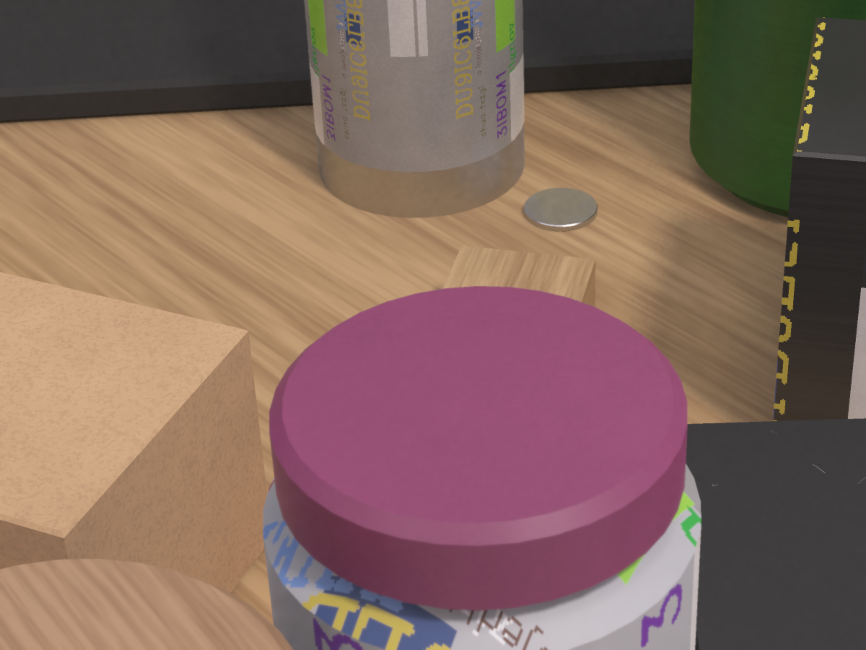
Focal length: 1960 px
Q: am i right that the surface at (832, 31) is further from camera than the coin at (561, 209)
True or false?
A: False
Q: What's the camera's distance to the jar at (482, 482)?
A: 25.4 cm
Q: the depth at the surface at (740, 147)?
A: 53.5 cm
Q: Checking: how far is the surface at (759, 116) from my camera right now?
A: 52.5 cm
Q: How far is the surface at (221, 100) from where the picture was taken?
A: 60.4 cm
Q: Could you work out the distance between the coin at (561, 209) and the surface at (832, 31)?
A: 11.2 cm
